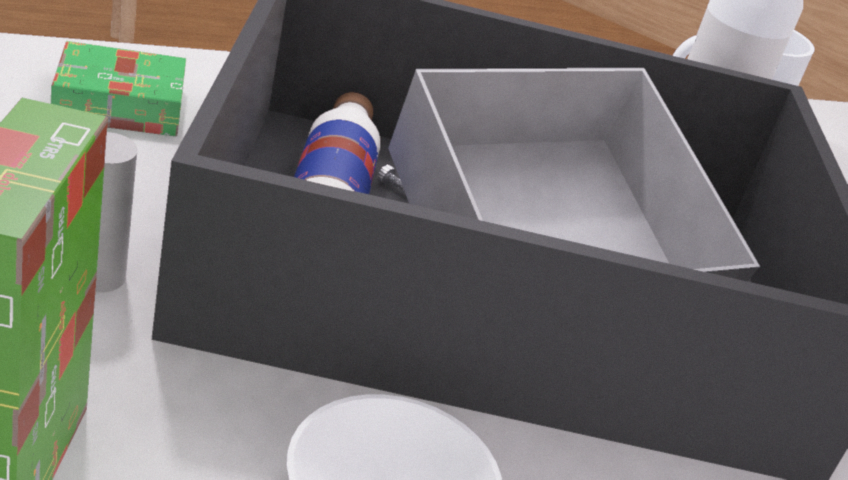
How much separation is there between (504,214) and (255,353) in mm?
212

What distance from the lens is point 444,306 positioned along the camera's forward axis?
60.9 centimetres

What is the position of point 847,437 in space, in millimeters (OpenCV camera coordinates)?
(240, 112, 638)

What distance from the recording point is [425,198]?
2.376 feet

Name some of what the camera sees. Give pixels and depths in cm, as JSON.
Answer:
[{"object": "box", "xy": [121, 86], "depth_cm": 80.5}]

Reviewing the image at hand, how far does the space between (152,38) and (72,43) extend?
6.013 feet

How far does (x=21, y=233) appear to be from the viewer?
408mm

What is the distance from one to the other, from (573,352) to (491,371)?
4.7cm

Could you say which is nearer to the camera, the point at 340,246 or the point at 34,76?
the point at 340,246

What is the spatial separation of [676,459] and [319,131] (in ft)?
1.058

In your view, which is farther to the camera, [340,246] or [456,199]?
[456,199]

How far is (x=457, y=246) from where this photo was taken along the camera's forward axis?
0.587 meters

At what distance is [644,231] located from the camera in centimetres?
79.0

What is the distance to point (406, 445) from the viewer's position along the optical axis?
0.598 metres

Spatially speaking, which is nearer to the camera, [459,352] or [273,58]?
[459,352]

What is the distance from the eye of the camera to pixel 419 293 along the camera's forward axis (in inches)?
23.85

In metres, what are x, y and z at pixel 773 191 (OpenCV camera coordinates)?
(0.255, -0.035, 0.823)

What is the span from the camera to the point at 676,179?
762 millimetres
